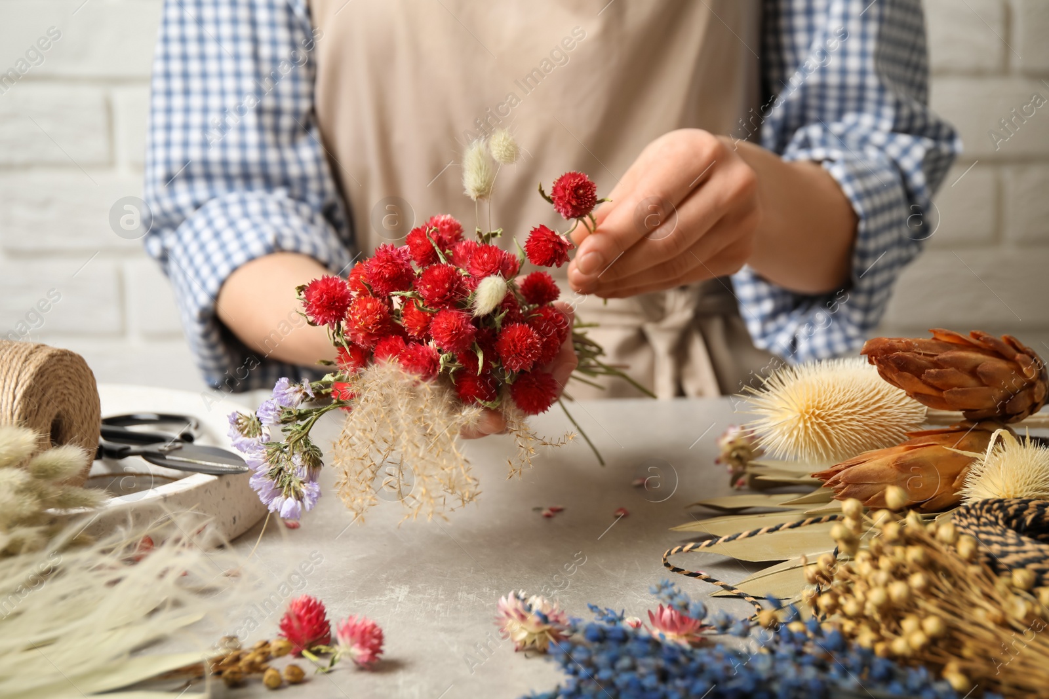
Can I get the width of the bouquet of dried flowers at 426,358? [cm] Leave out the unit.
17.4
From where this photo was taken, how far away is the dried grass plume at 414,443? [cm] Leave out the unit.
54.2
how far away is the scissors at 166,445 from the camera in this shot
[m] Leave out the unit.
0.644
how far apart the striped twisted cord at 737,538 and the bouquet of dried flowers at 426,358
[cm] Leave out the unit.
18.7
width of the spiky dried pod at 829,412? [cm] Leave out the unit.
5.5
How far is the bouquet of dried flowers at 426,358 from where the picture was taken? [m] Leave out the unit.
0.546
